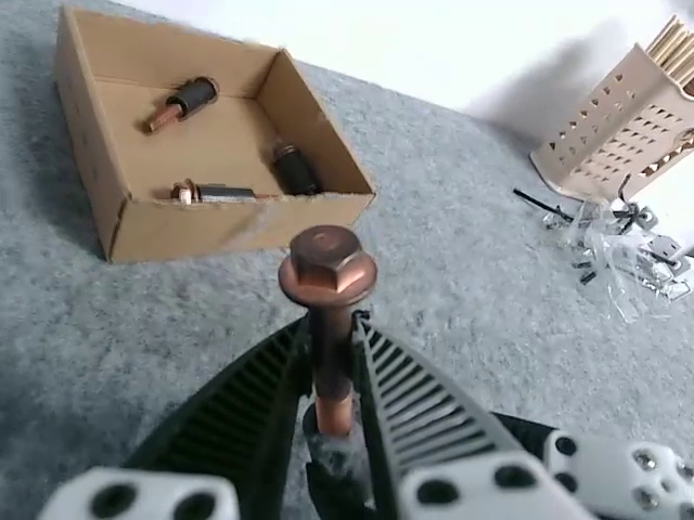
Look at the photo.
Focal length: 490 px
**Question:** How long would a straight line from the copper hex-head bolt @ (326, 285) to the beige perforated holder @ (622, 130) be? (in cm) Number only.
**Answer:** 54

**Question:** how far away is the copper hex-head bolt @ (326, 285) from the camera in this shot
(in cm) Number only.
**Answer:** 10

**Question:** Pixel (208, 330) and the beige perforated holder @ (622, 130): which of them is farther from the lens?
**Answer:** beige perforated holder @ (622, 130)

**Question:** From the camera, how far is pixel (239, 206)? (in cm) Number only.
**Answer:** 25

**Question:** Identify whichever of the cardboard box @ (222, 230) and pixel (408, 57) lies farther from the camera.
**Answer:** pixel (408, 57)

